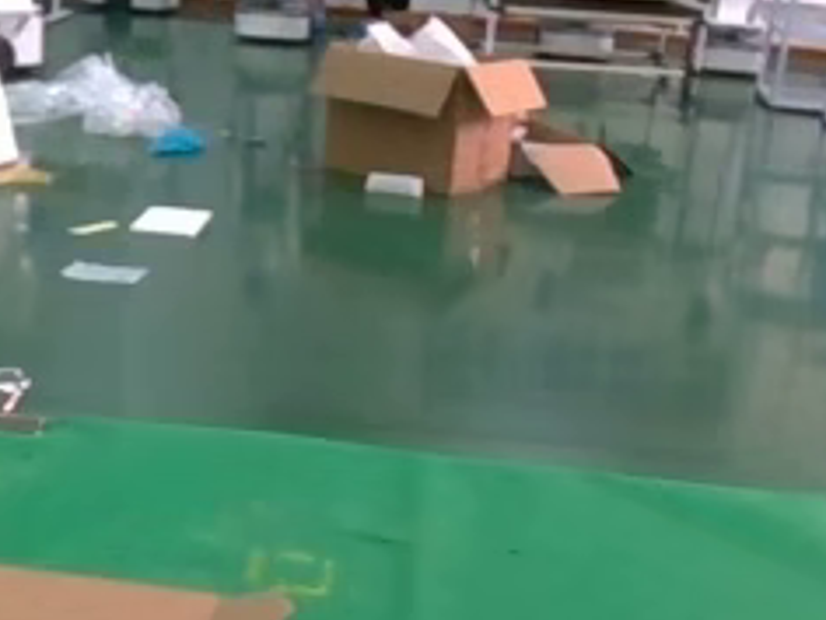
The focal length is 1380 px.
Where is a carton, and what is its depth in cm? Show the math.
Location: (407, 113)
Endpoints: (328, 112), (512, 131)
Size in pixels = √((512 - 328)² + (131 - 112)²) = 185 px
Actual size ≈ 56.5 cm
Distance = focal length · actual size / size in pixels = 1380 · 56.5 / 185 = 421.5 cm
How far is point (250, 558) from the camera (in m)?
0.635
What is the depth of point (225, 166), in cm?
419.6
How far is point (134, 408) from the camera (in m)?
2.673
